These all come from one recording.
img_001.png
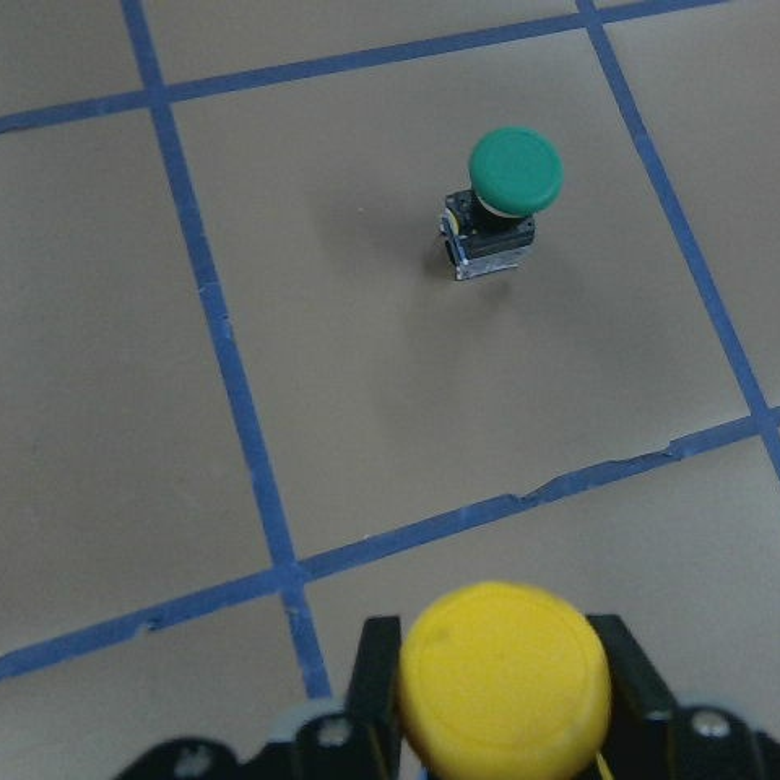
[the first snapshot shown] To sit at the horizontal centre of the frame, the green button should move left.
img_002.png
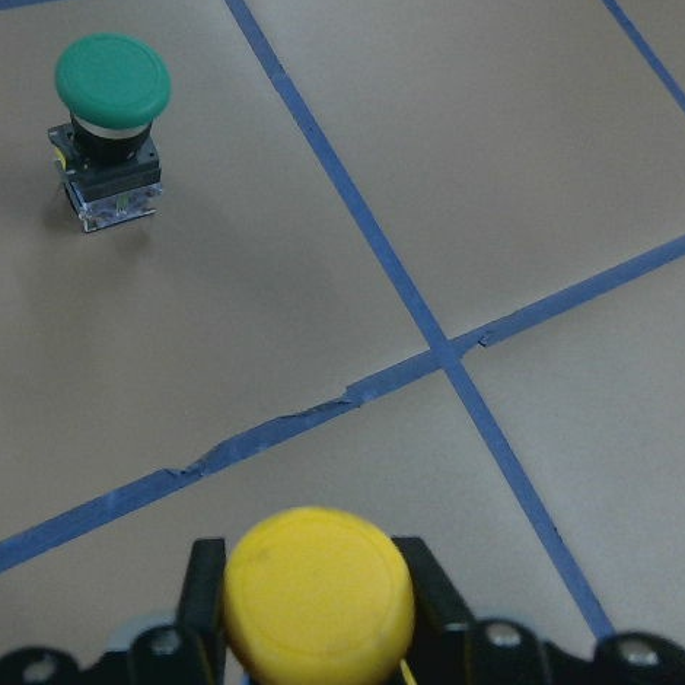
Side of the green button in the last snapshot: left.
